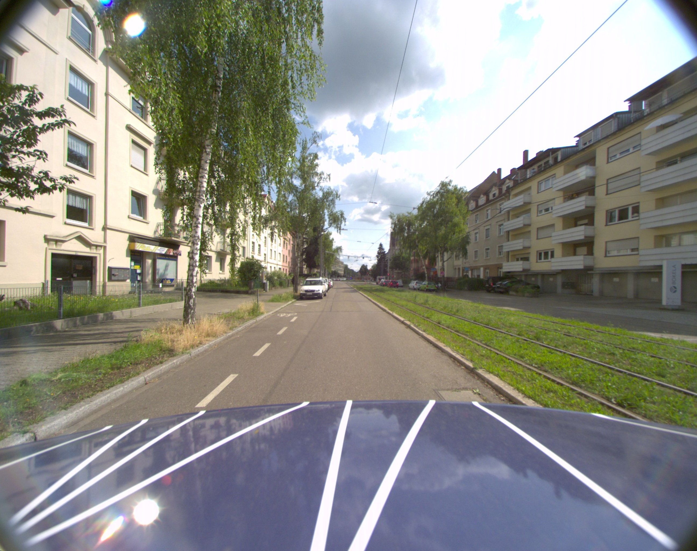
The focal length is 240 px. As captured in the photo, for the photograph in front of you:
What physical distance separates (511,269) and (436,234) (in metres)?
11.0

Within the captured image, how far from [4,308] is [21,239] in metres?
4.47

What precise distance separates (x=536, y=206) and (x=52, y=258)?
41975 mm

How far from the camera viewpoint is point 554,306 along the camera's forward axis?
55.5 feet

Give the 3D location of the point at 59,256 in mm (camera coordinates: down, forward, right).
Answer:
(-1014, 11572, -13709)

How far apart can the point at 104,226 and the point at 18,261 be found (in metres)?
4.19

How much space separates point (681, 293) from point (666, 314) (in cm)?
821

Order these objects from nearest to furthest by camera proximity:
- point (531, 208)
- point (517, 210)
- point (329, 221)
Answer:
point (329, 221) < point (531, 208) < point (517, 210)

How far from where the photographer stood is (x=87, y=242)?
12490 millimetres

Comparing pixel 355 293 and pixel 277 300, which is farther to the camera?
pixel 355 293

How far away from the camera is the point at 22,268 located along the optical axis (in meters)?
10.0

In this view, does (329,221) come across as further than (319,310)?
Yes

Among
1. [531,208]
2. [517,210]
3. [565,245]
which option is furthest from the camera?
[517,210]

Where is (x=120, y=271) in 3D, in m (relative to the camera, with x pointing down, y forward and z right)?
(-0.38, 14.32, -13.40)

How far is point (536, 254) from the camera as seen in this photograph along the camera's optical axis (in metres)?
29.9

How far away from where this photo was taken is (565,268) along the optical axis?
24859mm

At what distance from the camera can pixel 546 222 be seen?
1125 inches

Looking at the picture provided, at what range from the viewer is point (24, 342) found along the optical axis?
5449 mm

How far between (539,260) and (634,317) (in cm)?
1995

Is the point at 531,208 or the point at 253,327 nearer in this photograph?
the point at 253,327

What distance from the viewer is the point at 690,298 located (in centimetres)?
1690

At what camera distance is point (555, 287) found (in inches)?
1088

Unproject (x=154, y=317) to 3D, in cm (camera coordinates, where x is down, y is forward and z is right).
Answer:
(142, 880, -704)
